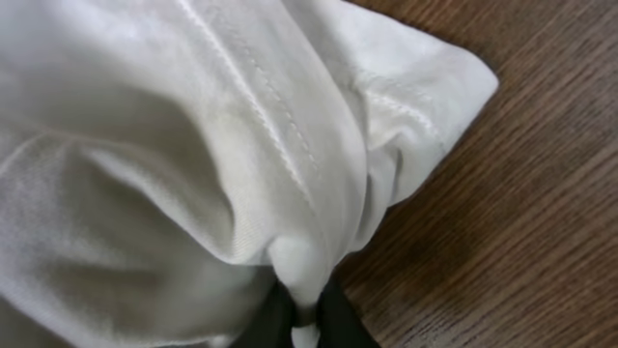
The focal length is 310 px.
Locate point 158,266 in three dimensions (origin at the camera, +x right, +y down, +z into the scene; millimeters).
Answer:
(-43, 26, 90)

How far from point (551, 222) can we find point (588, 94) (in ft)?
0.11

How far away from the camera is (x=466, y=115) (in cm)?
8.2

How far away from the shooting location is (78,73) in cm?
9.4

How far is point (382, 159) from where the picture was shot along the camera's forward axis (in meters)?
0.08

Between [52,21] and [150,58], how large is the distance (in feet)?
0.12

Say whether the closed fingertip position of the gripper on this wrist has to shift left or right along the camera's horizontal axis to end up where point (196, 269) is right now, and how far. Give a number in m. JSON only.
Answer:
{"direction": "left", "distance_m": 0.032}

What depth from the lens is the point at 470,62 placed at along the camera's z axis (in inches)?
3.22

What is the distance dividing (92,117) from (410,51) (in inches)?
3.68

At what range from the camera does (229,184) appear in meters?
0.09

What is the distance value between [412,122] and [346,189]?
0.03 metres

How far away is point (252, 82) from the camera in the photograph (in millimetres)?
82

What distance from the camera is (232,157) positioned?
0.280 ft

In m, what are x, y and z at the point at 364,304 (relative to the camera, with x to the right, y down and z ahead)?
(0.017, 0.041, 0.099)

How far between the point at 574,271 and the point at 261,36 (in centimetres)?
10.7

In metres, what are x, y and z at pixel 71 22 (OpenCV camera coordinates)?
(-0.071, -0.045, 0.092)

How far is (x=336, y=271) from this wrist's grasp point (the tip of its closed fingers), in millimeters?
11

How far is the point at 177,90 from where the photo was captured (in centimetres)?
8.9

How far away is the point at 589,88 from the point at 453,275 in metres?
0.06

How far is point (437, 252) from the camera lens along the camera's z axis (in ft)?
0.30

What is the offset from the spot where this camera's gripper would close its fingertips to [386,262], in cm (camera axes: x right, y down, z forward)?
(2.5, -0.7, 0.1)
